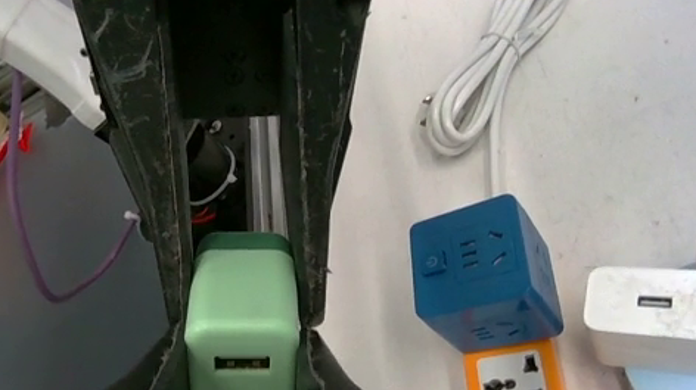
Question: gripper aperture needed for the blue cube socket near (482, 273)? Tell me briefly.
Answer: It's about 7.3 cm across.

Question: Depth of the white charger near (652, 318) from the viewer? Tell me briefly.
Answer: 24.6 cm or so.

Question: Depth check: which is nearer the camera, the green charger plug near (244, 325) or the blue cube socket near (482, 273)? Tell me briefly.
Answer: The green charger plug is closer.

